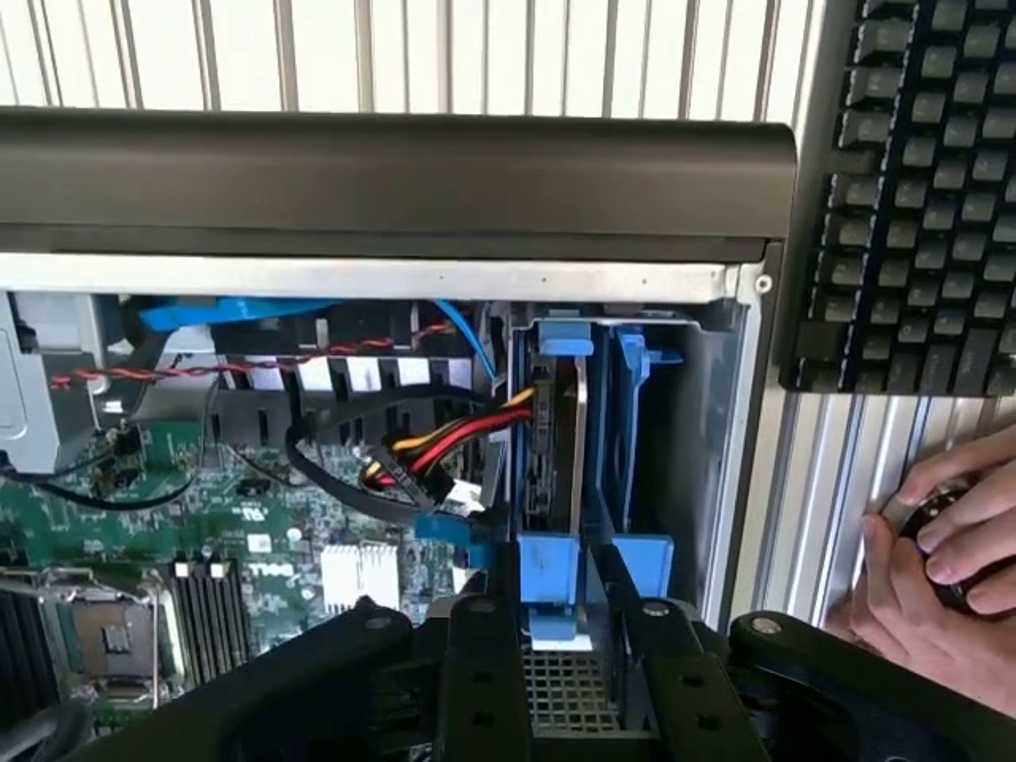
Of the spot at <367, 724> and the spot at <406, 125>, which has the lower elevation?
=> the spot at <406, 125>
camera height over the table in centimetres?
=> 35.1 centimetres
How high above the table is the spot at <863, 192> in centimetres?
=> 3.9 centimetres
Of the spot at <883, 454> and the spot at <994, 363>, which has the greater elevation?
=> the spot at <994, 363>
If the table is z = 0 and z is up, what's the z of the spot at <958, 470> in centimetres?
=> 1.9 centimetres
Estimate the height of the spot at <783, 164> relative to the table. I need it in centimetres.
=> 17.5 centimetres
